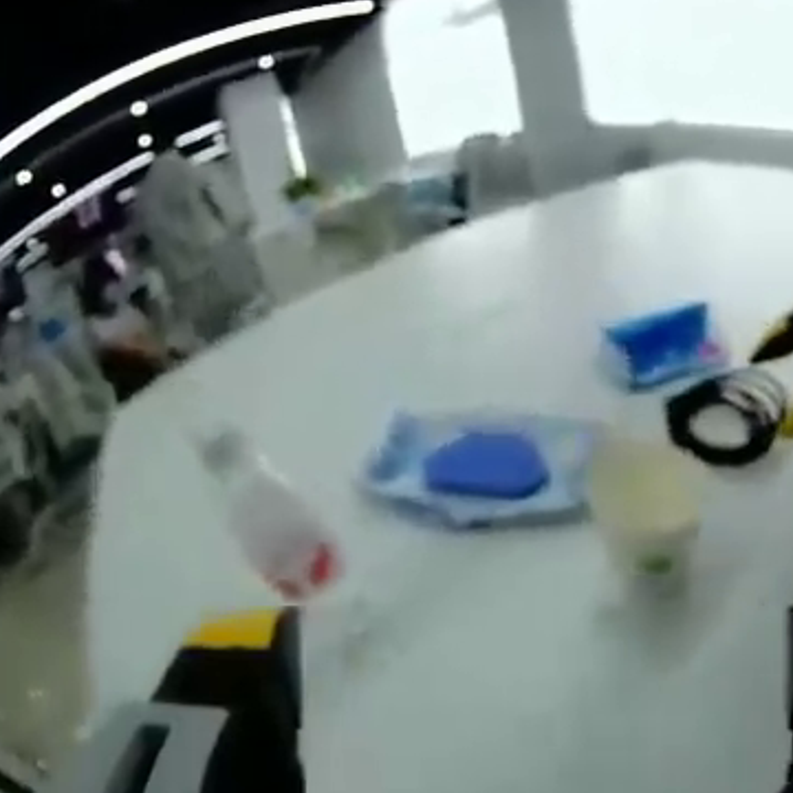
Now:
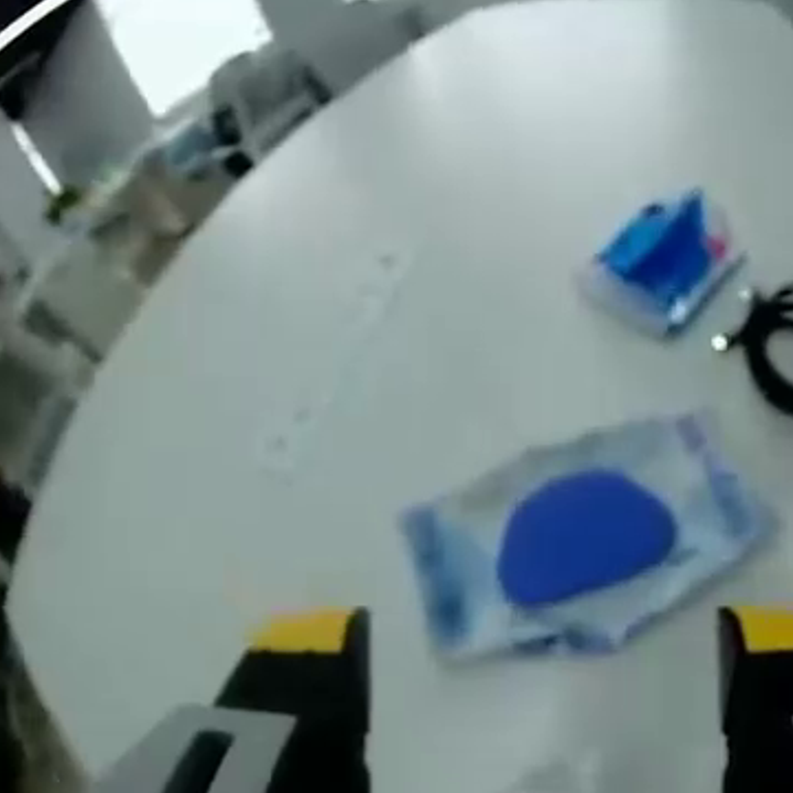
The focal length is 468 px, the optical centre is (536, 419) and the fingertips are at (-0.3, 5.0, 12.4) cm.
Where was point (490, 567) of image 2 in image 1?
[424, 456]
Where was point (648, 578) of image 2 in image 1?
[503, 500]
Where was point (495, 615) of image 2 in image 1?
[408, 480]
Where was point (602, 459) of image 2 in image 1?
[530, 430]
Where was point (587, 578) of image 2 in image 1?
[471, 486]
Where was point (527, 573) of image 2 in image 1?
[442, 468]
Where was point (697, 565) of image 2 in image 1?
[533, 503]
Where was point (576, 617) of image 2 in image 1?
[446, 502]
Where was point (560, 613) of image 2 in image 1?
[441, 496]
